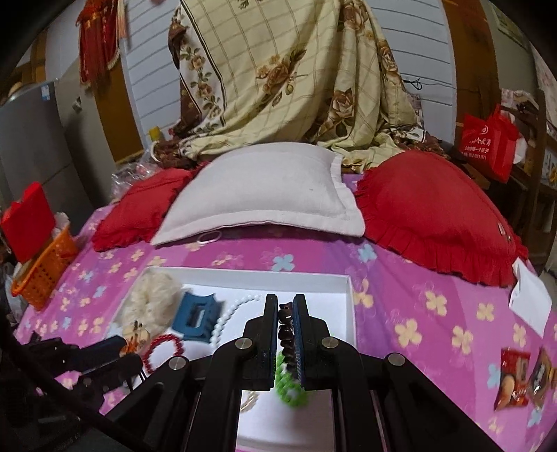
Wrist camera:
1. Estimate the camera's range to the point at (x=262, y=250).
37.0cm.
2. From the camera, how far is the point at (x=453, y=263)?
25.4cm.
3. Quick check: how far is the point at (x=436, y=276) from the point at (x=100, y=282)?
67.1cm.
